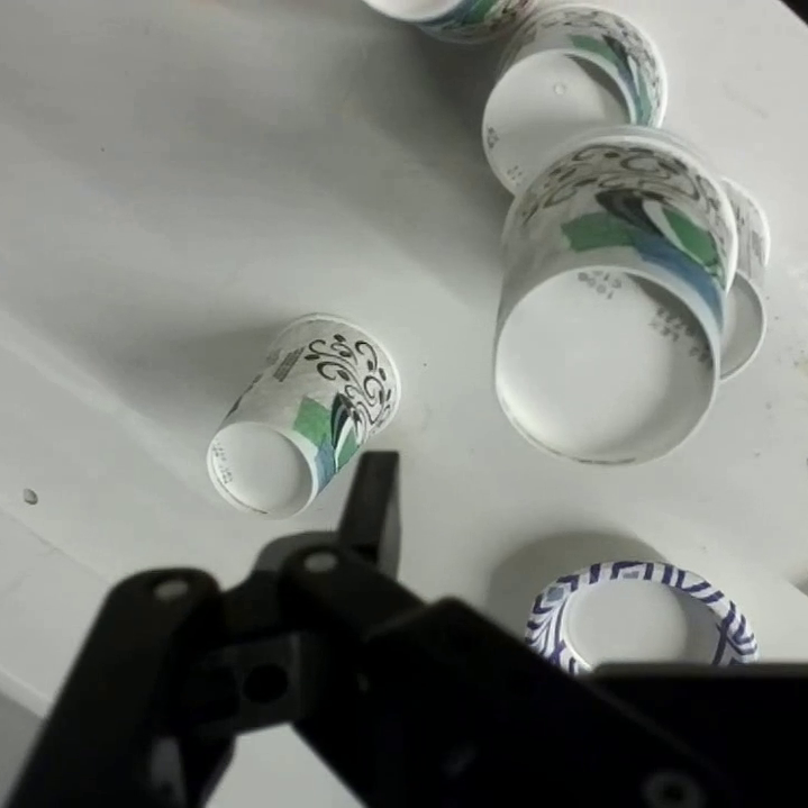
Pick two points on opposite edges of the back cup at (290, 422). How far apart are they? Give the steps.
Real size ~ 12.5 cm
Endpoints: (222, 495), (370, 340)
Size in the image = sqrt((370 - 222)**2 + (495 - 340)**2) = 214 px
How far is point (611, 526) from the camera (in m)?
0.533
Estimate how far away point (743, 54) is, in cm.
39.9
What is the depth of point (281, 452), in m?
0.420
